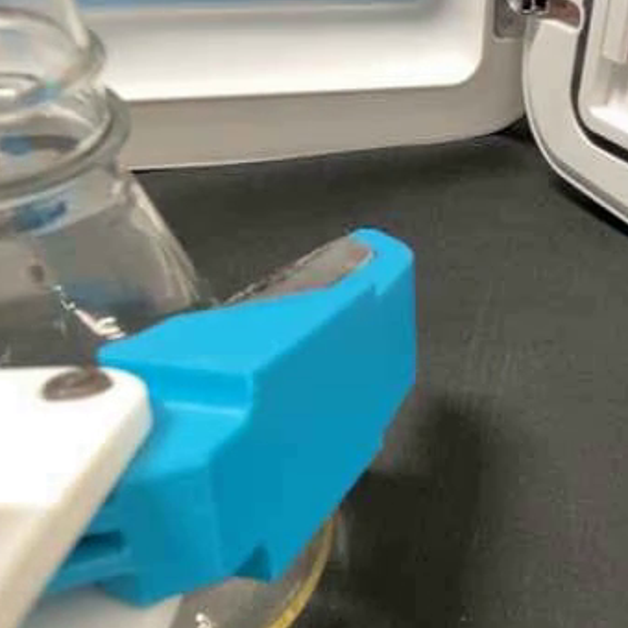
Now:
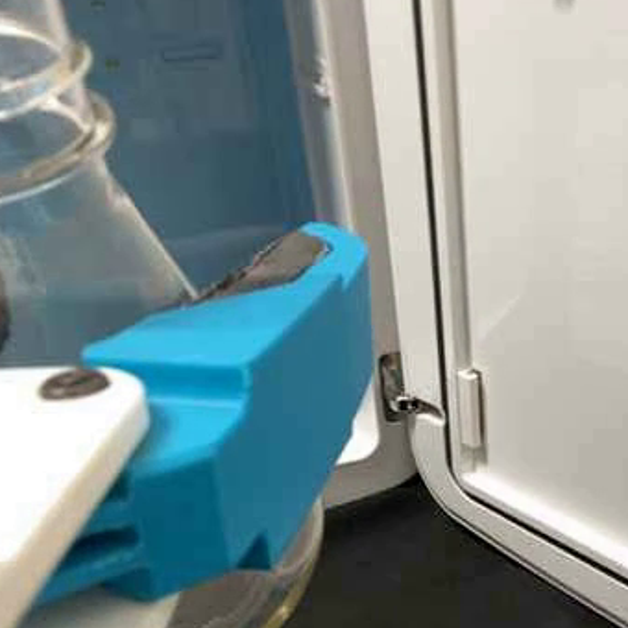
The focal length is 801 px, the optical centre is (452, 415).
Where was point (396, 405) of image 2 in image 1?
[516, 1]
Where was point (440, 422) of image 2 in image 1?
[575, 27]
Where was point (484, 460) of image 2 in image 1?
[625, 87]
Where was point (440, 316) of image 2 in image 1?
out of view
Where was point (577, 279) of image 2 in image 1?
out of view
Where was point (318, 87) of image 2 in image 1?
out of view
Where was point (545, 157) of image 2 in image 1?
out of view
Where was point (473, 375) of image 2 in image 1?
out of view
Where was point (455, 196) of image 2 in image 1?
out of view
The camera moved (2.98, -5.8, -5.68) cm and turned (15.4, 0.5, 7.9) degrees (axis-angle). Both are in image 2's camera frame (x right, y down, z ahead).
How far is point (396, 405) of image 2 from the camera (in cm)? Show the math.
Same point in image 1: (516, 1)
Lens distortion: small
Without the rotation = (516, 1) rotated by (-15.4, -0.5, -7.9) degrees = (465, 241)
Parallax in y = 241 - 405 = -164 px
Pixels from centre = 241 - 415 = -174 px
Depth = (focal length * move down - pixels from centre * move ahead) / parallax = (801 * (-5.8) - (-174) * (-5.68)) / (-164) = (-4645.8 - 988.32) / (-164) = -5634.12 / (-164) = 34.4 cm
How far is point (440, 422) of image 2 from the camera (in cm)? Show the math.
Same point in image 1: (575, 27)
Lens distortion: small
Without the rotation = (575, 27) rotated by (-15.4, -0.5, -7.9) degrees = (522, 256)
Parallax in y = 256 - 422 = -166 px
Pixels from centre = 256 - 415 = -159 px
Depth = (focal length * move down - pixels from centre * move ahead) / parallax = (801 * (-5.8) - (-159) * (-5.68)) / (-166) = (-4645.8 - 903.12) / (-166) = -5548.92 / (-166) = 33.4 cm
